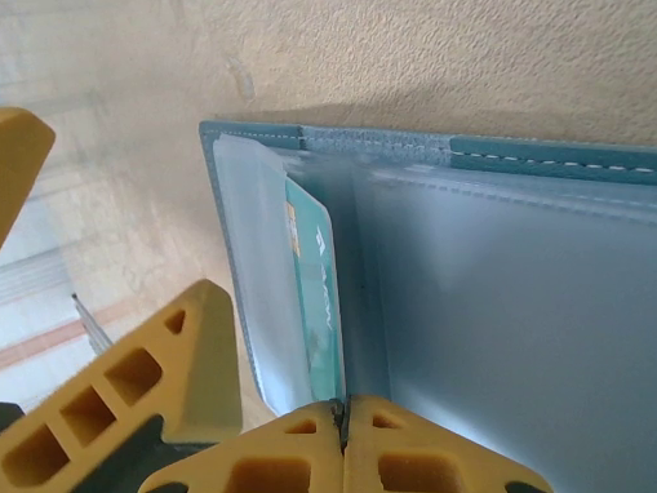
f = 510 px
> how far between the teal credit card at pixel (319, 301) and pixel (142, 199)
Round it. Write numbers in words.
Seventeen centimetres
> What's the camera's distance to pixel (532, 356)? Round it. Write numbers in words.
Eight centimetres
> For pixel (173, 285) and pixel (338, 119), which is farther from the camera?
Pixel (173, 285)
